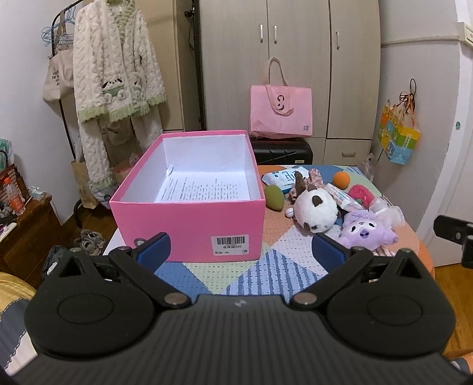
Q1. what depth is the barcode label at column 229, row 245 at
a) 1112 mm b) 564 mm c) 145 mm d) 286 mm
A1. d)

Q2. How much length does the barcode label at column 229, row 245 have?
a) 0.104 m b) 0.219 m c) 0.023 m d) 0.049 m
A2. d)

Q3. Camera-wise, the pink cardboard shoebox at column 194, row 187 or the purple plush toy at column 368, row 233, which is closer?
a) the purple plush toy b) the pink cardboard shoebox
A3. a)

